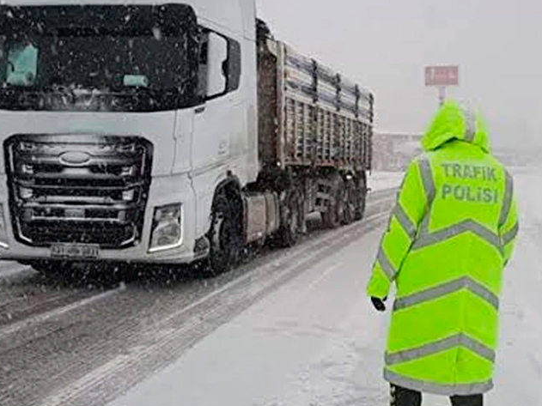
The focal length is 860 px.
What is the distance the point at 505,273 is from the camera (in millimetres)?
11258

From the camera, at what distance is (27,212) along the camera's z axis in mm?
9572

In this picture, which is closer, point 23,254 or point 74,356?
point 74,356

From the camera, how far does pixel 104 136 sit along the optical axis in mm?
9338

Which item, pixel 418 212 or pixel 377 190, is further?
pixel 377 190

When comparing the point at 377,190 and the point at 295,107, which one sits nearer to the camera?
the point at 295,107

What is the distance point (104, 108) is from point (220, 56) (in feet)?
5.34

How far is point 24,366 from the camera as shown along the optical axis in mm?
6280

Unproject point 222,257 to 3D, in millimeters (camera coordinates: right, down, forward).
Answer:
(-615, 705, 11116)

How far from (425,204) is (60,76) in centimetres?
688

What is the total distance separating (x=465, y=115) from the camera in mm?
3778

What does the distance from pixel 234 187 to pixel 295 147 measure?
3009mm

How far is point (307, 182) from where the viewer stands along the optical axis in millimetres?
16202

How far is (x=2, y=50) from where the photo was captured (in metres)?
9.91

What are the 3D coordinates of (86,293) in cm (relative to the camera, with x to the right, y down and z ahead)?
(-207, 101, 979)

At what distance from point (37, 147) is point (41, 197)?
0.55 m

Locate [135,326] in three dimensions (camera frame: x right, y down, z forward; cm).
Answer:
(-121, 111, 780)

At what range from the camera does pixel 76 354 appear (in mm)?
6682

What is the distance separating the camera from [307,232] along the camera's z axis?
18.1m

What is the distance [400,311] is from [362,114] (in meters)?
18.5

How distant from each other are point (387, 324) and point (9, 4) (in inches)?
227

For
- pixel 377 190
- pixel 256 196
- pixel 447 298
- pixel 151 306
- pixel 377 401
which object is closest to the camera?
pixel 447 298

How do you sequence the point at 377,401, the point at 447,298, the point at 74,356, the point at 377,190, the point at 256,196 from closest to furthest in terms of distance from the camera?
the point at 447,298 → the point at 377,401 → the point at 74,356 → the point at 256,196 → the point at 377,190
